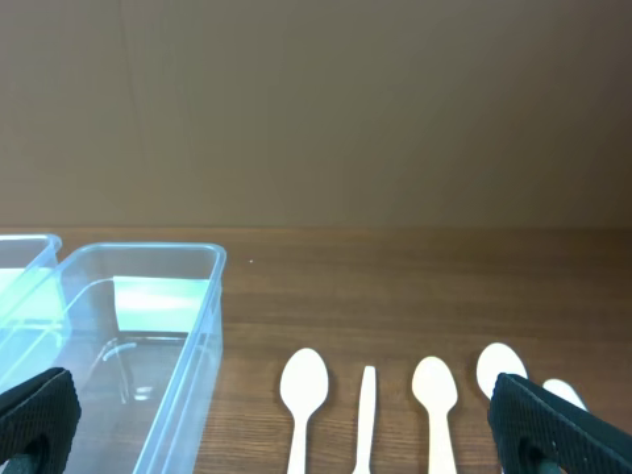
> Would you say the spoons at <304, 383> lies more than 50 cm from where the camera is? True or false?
false
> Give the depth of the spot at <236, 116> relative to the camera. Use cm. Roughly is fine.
~56 cm
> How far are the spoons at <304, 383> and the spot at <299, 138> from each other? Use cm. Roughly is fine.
~34 cm
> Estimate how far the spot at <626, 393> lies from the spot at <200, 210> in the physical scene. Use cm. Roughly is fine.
~52 cm
